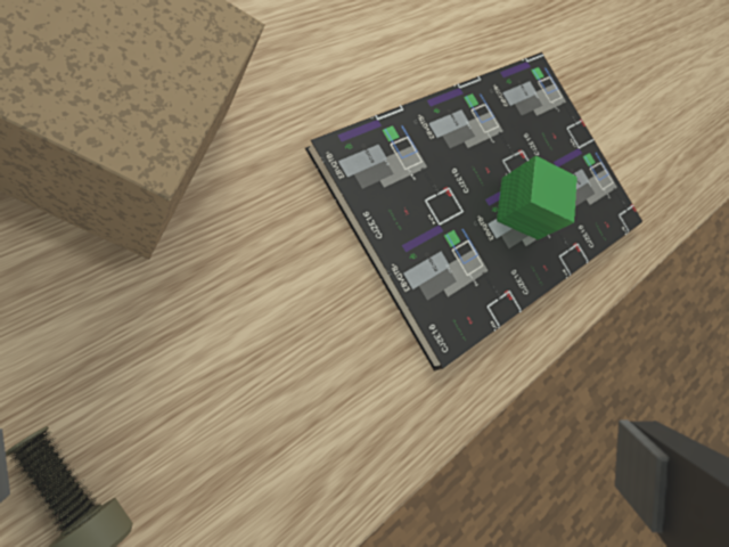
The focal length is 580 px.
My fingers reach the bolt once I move 11.7 cm left, 8.5 cm down and 13.3 cm forward.
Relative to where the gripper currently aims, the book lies 6.8 cm right and 3.6 cm up.
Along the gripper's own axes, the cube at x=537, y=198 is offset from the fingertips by 12.3 cm right, 3.6 cm up and 28.5 cm forward.
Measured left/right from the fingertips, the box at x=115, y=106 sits 9.3 cm left.
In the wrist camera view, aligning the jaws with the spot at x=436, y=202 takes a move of 5.8 cm right and 3.3 cm up.
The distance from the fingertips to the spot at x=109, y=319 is 22.5 cm.
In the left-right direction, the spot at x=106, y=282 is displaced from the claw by 12.3 cm left.
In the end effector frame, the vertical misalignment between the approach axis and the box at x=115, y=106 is 7.8 cm up.
